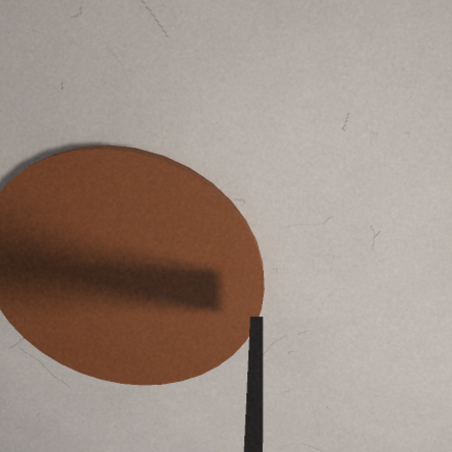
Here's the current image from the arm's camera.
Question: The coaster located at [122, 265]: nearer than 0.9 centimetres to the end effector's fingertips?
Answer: nope

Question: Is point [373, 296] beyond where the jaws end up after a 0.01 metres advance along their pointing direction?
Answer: yep

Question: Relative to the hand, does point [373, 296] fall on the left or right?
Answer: The lateral correction needed for point [373, 296] is to the right.

